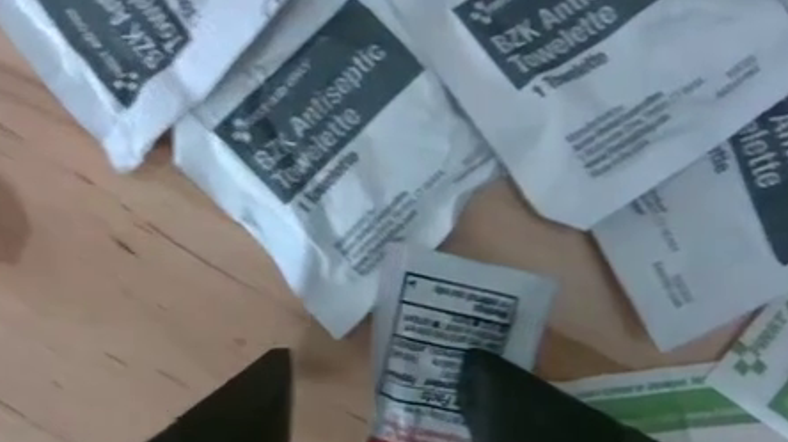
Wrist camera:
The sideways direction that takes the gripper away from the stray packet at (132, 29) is right.
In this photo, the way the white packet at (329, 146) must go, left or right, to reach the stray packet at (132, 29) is left.
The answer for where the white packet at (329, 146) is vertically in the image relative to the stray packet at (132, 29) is down.
